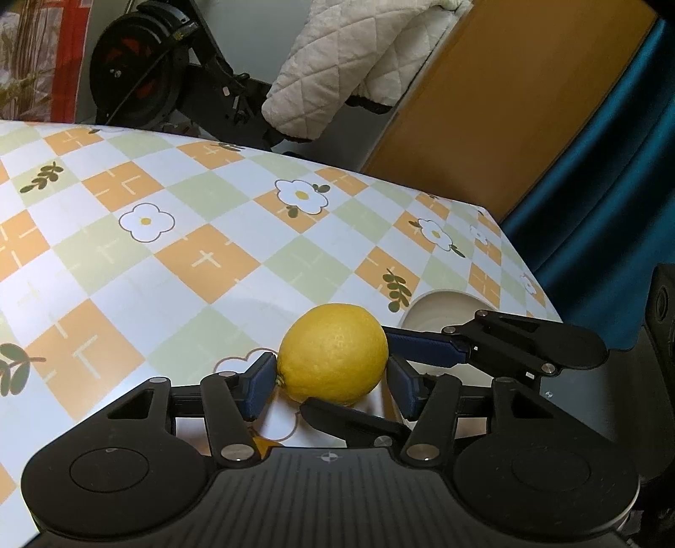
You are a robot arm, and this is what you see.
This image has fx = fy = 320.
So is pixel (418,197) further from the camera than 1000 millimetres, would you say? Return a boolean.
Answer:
false
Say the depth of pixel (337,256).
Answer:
Pixel (337,256) sits about 269 millimetres away.
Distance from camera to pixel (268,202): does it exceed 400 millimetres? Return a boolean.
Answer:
false
